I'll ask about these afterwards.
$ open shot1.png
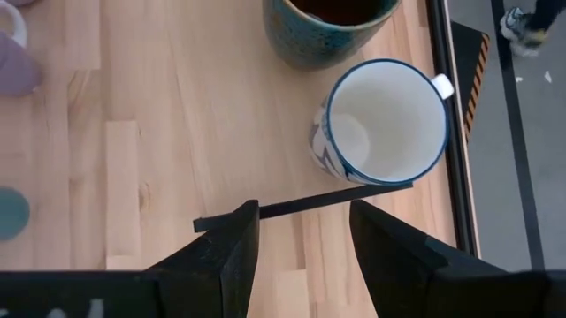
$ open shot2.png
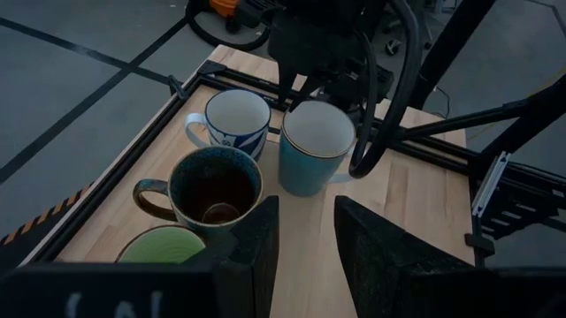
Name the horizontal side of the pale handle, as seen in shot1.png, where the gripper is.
Left.
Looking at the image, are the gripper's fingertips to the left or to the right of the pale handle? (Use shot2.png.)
Right.
